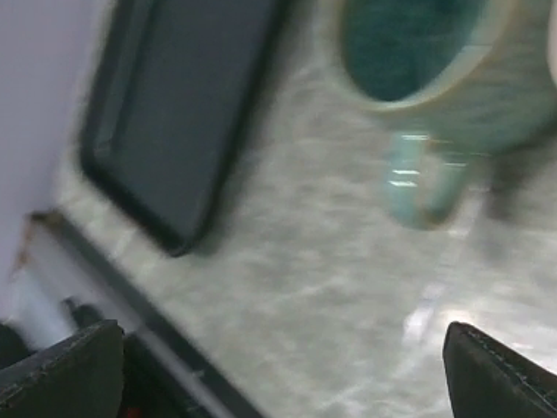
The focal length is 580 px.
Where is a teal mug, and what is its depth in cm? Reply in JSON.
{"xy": [434, 12], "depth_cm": 29.6}
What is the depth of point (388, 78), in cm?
29.9
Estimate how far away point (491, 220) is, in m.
0.292
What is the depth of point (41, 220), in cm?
70.0
